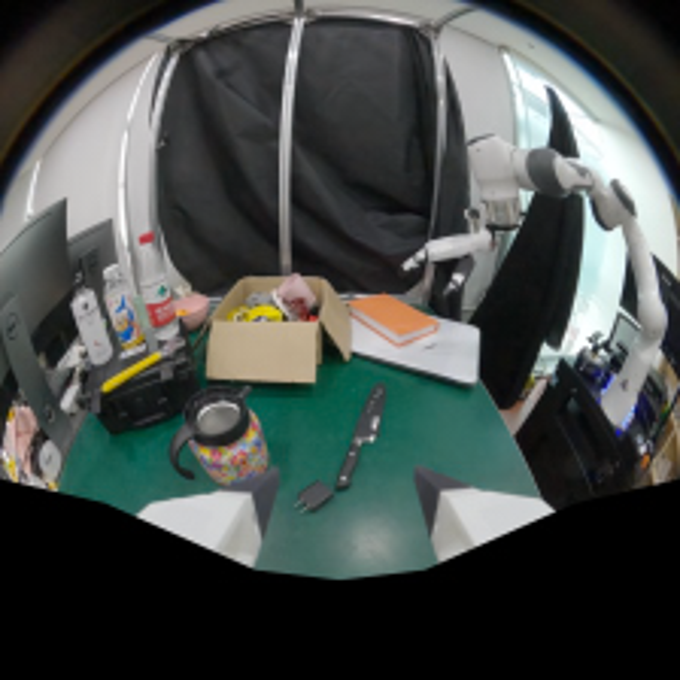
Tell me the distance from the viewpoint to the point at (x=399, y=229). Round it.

Estimated at 83 centimeters.

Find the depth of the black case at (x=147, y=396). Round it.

The depth is 40 centimeters.

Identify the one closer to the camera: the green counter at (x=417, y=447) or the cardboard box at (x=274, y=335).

The closer one is the green counter.

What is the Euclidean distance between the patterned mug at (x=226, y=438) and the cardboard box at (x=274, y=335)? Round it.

That's roughly 27 centimeters.

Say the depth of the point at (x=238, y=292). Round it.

I'd estimate 72 centimeters.

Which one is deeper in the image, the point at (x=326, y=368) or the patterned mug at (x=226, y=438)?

The point at (x=326, y=368) is the farther one.

